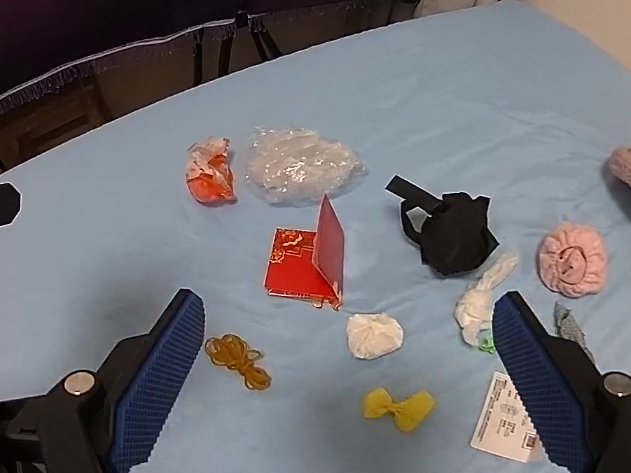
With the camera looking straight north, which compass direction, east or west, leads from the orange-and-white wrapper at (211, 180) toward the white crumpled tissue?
east
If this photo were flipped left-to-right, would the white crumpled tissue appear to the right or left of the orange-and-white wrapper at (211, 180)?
left
